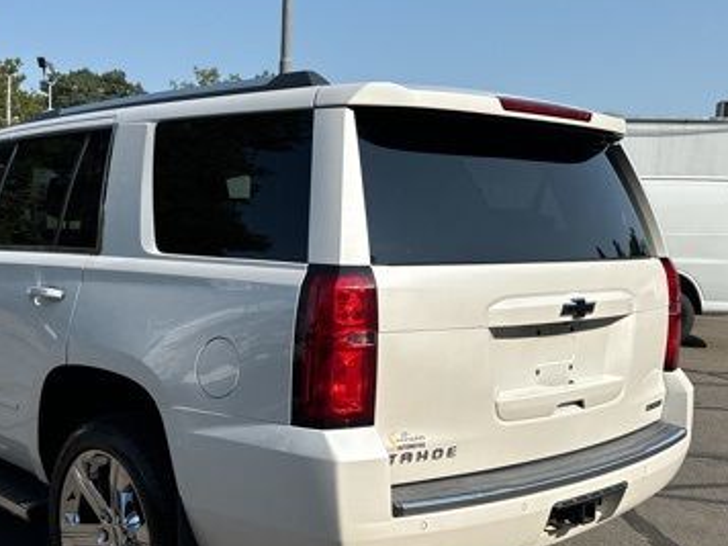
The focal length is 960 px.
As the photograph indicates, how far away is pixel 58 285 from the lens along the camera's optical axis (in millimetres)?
3638

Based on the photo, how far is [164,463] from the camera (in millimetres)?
3213

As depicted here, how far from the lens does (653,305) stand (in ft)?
13.0

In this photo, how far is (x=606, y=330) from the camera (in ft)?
12.0

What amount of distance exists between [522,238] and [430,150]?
47 centimetres

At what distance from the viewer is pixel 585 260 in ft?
11.9

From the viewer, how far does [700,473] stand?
20.8 feet

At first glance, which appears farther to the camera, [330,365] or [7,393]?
[7,393]

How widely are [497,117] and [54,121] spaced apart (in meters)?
1.96

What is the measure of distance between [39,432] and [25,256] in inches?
29.0

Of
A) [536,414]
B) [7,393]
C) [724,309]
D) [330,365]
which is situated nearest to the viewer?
[330,365]

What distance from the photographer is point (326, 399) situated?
2.76 metres

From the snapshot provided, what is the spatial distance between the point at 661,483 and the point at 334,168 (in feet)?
6.33

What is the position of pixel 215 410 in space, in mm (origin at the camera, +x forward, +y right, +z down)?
(2935, -459, 425)

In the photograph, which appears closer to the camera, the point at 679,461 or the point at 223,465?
the point at 223,465

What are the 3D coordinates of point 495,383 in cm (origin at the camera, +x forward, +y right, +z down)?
(314, 42, 36)

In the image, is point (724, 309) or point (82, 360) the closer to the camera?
point (82, 360)

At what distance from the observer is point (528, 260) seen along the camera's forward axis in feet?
11.0

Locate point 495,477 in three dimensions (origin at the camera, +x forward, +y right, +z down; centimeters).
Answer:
(315, 43, 67)

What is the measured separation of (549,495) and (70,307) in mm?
1850

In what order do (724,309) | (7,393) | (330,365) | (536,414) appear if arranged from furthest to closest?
(724,309), (7,393), (536,414), (330,365)

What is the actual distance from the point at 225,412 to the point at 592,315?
1.39 m

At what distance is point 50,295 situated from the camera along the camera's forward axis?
3.64 m
